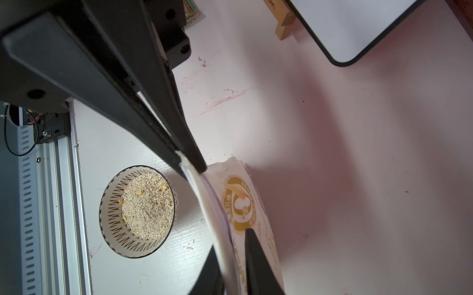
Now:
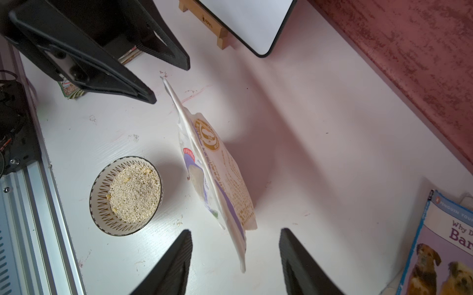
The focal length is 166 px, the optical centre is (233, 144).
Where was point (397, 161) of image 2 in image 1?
out of view
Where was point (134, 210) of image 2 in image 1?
[143, 228]
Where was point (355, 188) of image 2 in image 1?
[431, 284]
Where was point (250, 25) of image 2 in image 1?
[334, 14]
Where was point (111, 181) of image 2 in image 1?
[126, 185]
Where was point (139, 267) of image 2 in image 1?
[142, 279]
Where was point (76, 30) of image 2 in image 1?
moved
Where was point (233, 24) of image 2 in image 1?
[306, 8]
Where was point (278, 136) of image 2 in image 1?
[331, 176]
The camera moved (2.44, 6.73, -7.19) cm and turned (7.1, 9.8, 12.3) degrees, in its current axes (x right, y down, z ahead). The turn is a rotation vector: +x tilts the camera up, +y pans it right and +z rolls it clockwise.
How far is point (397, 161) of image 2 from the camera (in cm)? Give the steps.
Match in image 1: out of view, so can't triangulate
Estimated depth ≈ 33.1 cm
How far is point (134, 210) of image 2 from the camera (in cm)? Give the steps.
Match in image 1: (143, 228)
Lens distortion: small, but non-square pixels can throw off triangulation
Estimated depth ≈ 26.6 cm
